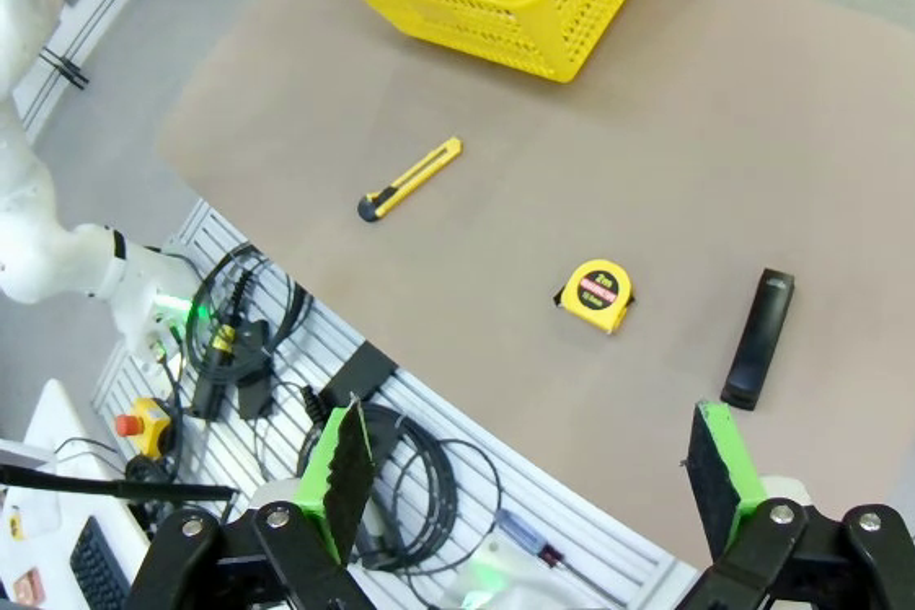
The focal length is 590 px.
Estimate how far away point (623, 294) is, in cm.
52.5
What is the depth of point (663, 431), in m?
0.492
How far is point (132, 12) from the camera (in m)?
3.188
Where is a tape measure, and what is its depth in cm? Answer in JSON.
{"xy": [599, 292], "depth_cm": 53.4}
